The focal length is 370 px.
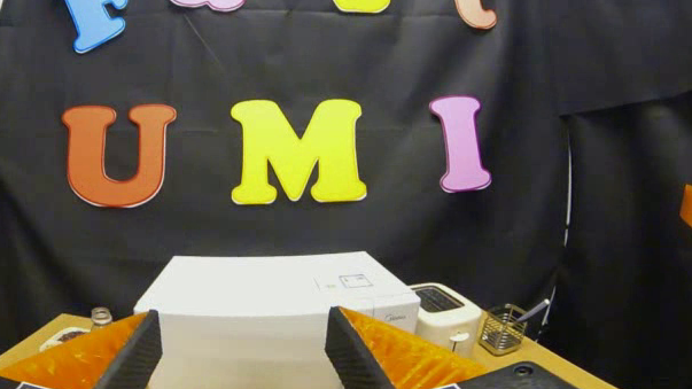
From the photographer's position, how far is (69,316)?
0.709 m

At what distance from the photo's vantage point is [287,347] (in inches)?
17.96

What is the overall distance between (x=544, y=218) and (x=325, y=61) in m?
0.823

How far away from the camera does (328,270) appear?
64.4cm

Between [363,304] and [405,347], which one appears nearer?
[405,347]

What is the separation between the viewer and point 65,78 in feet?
2.327

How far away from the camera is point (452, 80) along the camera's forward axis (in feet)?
3.276

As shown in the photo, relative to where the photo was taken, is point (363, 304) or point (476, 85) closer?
point (363, 304)

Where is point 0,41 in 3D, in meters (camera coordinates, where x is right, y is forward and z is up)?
(-0.948, 0.597, 0.474)

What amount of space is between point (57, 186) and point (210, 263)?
0.492 m

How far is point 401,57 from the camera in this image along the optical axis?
3.188ft

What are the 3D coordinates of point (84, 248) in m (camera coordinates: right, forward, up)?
(-0.641, 0.747, -0.179)

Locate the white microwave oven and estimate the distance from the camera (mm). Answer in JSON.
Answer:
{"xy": [256, 329], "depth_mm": 441}

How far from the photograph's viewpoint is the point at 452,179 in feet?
3.185

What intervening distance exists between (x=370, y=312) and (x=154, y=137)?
688 mm

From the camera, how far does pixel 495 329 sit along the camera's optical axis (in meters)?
0.704

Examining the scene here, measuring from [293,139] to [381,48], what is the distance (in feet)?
1.298

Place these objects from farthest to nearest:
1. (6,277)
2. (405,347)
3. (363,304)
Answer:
(6,277) > (363,304) > (405,347)
